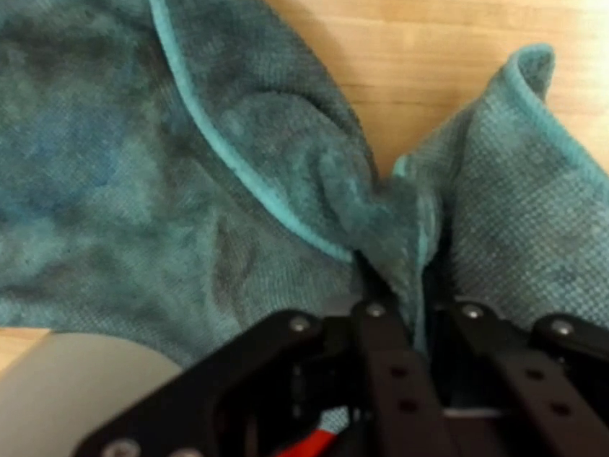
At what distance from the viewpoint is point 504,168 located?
144 millimetres

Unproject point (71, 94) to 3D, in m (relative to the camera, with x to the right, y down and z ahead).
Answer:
(-0.088, -0.051, 0.201)

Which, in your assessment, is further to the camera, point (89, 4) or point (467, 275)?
point (89, 4)

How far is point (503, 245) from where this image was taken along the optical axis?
5.50 inches

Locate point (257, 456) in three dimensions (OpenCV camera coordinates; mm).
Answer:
(-9, 46, 105)

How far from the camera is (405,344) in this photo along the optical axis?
11.0cm

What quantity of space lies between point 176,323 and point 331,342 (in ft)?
0.362

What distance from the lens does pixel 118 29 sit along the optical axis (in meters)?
0.198

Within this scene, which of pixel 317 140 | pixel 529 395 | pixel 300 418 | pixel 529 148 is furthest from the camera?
pixel 317 140

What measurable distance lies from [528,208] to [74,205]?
175 millimetres

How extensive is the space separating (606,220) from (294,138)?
93 millimetres

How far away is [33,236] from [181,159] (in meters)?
0.075

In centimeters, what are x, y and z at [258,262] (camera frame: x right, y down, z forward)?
(-1.7, 1.3, 20.0)

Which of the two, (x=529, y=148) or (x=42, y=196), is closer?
(x=529, y=148)

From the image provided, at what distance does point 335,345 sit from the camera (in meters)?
0.120

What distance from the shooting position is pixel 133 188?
0.215 m

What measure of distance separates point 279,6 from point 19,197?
0.131m

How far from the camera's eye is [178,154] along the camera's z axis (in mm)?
211

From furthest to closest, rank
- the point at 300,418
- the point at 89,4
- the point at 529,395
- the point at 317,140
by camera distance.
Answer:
the point at 89,4, the point at 317,140, the point at 300,418, the point at 529,395

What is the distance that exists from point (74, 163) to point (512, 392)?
18.4 centimetres

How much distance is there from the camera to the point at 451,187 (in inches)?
6.10

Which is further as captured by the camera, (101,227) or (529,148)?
(101,227)

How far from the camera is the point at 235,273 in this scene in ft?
0.666
